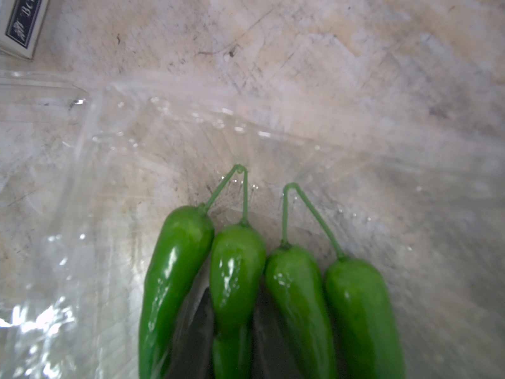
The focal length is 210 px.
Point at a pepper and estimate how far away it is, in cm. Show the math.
Position in the image: (184, 241)
Edge pixels: (151, 257), (196, 274)
Span in pixels = √((196 − 151)² + (274 − 257)²) = 48 px
Real span ≈ 1.9 cm
Distance from the camera = focal length × real span ÷ span in pixels = 210 × 1.9 ÷ 48 = 8.3 cm
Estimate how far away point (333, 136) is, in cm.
9.9
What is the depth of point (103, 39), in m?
0.124
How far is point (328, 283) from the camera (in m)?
0.084
